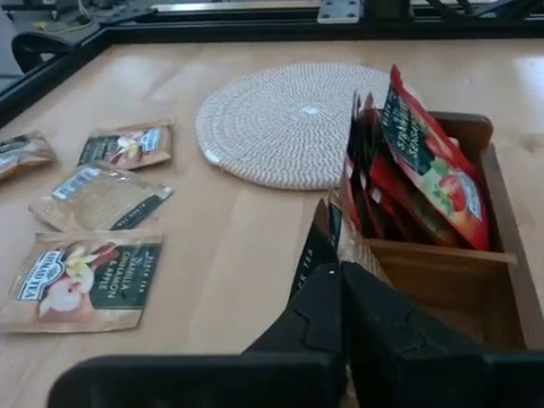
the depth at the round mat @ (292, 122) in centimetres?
30.6 cm
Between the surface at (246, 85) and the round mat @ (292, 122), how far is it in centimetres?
9.0 cm
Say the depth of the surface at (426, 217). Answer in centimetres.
14.4 cm
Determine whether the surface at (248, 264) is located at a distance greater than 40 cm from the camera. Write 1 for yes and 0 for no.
0
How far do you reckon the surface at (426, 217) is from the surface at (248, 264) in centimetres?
10.5 cm
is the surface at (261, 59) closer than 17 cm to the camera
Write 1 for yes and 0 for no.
0
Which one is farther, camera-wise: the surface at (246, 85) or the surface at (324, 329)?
the surface at (246, 85)
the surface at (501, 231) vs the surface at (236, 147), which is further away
the surface at (236, 147)
